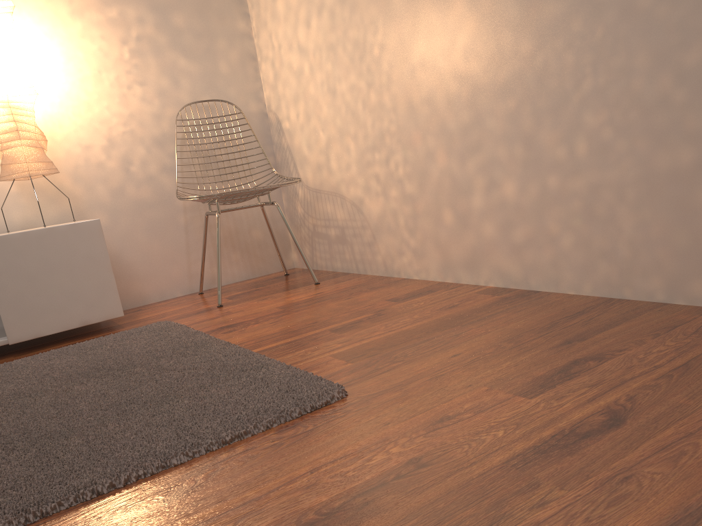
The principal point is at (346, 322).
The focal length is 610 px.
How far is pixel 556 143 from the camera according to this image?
1776 millimetres

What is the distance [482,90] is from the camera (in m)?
1.95

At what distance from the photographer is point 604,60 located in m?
1.59

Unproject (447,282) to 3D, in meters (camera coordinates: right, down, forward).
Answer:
(0.39, -0.15, 2.33)

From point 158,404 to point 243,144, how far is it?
6.60 ft

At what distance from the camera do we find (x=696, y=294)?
155 cm

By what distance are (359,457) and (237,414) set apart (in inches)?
13.8

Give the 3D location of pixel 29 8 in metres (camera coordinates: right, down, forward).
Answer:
(-1.31, -1.30, 2.51)

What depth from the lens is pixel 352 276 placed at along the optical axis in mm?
2789

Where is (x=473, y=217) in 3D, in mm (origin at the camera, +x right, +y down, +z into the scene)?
(446, -367, 2130)

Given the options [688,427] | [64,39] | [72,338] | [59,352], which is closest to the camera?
[688,427]

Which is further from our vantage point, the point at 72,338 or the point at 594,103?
the point at 72,338

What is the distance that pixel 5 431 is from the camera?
1385 millimetres

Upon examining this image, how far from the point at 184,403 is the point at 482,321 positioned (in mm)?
854

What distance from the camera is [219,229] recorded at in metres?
2.59

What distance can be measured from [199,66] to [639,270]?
2254 millimetres

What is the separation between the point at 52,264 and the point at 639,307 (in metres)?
2.00

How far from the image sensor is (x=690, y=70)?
4.68 ft

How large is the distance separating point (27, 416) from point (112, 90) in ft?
5.91

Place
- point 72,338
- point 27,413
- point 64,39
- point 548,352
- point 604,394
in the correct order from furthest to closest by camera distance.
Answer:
point 64,39
point 72,338
point 27,413
point 548,352
point 604,394

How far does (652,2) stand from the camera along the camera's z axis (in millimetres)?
1456

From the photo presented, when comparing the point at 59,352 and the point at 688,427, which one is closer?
the point at 688,427

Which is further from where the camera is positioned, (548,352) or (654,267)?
(654,267)
